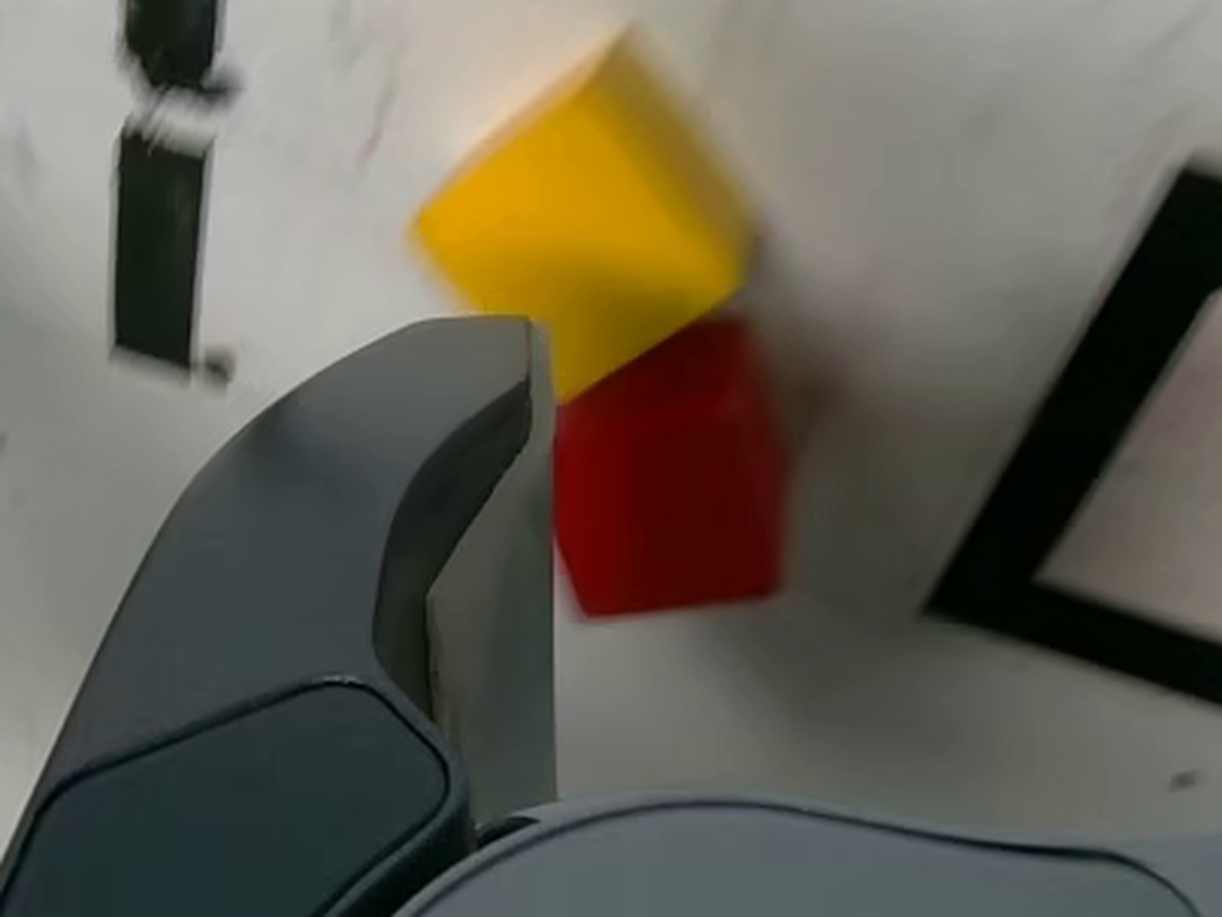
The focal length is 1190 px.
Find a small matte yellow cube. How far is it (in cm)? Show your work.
Position in the image: (594, 222)
Edges: (512, 126), (668, 334)
Size in the image = √((668 − 512)² + (334 − 126)²) = 260 px
Physical size ≈ 4.0 cm
Distance = focal length × physical size / size in the image = 1190 × 4.0 / 260 = 18.3 cm
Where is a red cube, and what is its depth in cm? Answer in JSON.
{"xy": [669, 522], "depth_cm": 20.2}
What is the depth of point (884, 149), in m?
0.21
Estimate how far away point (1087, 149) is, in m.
0.20
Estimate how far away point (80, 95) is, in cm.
23.4
